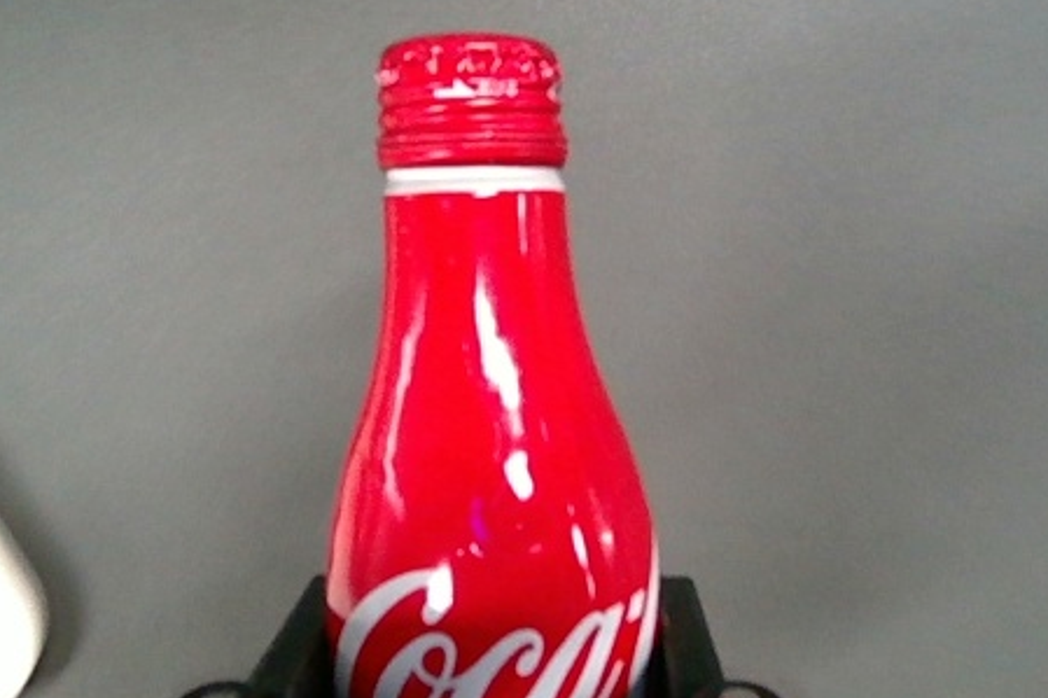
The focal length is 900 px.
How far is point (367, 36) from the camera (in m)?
0.276
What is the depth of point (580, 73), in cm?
28.2
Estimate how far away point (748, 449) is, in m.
0.304
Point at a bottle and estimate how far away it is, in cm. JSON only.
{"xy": [493, 542], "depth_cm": 11.8}
